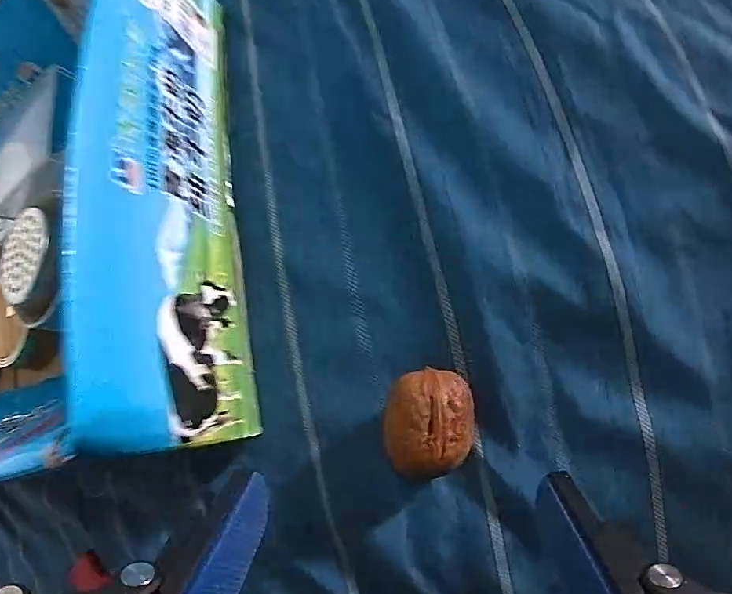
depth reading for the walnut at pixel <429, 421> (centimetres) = 17
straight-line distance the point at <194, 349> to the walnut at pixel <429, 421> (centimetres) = 9
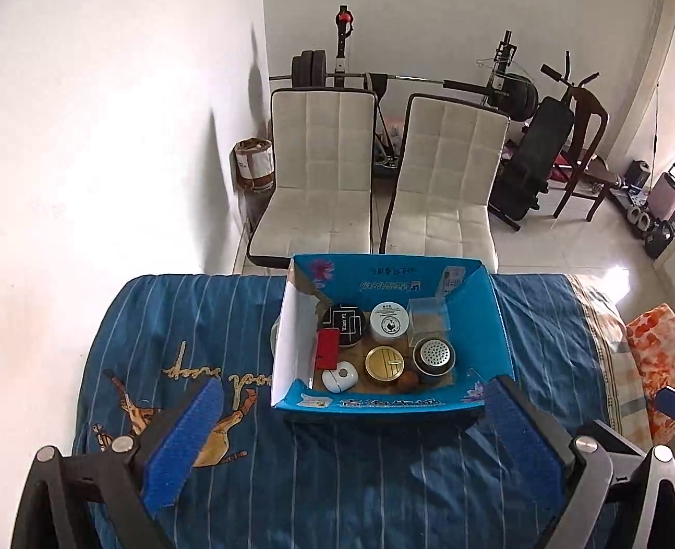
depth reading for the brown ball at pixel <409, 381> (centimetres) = 45
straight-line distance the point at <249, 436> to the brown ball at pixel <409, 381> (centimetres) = 26
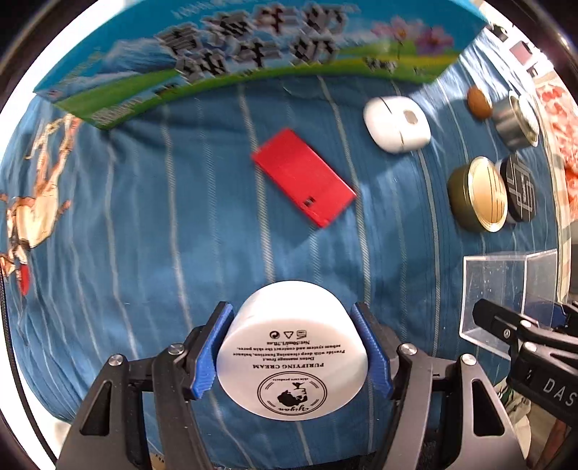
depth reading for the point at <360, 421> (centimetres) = 17
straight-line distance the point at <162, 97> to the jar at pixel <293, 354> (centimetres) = 21
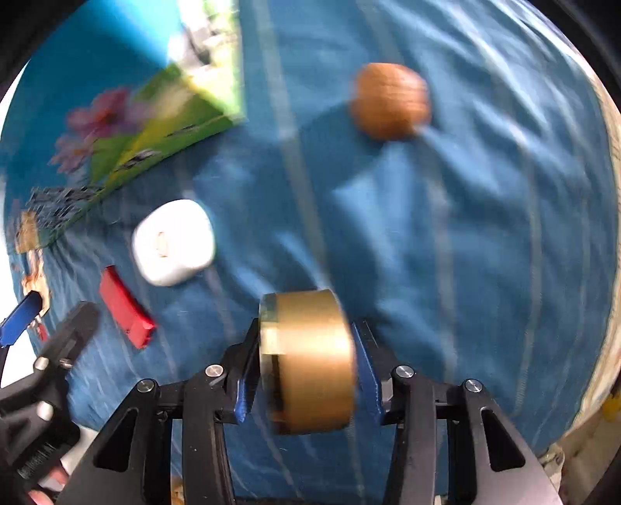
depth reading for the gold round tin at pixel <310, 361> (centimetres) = 8
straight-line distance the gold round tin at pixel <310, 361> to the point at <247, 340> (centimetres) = 3
